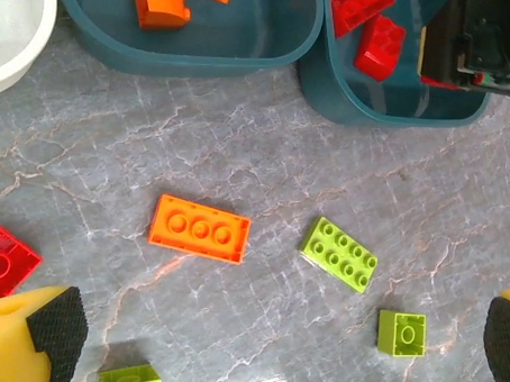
Suppose the small lime brick at column 402, row 333 and the orange brick at column 200, row 228 swapped spots. In the image, which side of the small lime brick at column 402, row 333 would the orange brick at column 200, row 228 then be on: right or left?

right

Where would you grab the small lime brick at column 402, row 333, its right or left side, to pull it in toward the middle of the image?

left

